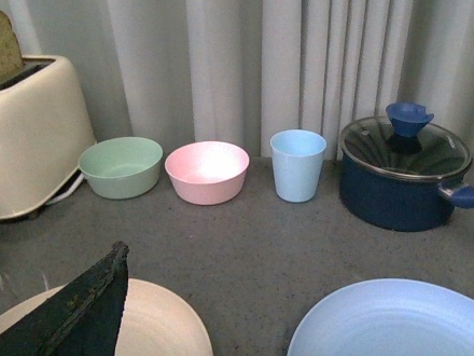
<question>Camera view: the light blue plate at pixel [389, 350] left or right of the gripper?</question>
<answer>To line up with the light blue plate at pixel [389, 350], the gripper must shift right.</answer>
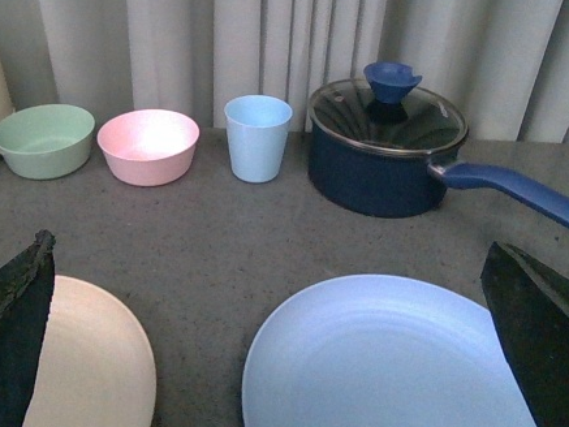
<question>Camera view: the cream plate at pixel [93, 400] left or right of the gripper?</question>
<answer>To line up with the cream plate at pixel [93, 400], the gripper must shift left.</answer>
